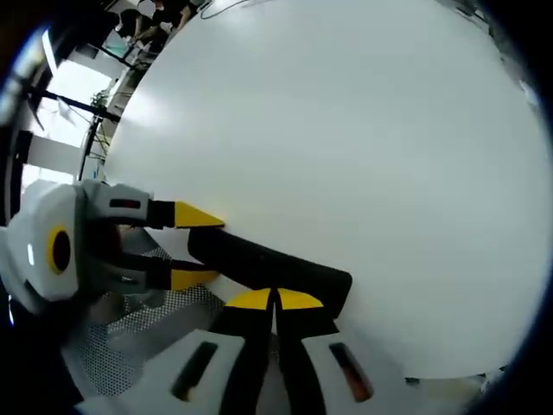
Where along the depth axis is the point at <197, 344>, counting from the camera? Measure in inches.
around 2.0 in

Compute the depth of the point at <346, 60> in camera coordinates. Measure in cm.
around 13.5 cm

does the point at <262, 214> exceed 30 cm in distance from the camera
no

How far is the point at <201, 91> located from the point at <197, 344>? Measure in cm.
around 30.0 cm

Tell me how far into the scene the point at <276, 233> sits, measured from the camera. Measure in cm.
around 14.9 cm

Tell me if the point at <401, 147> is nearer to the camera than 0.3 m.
yes

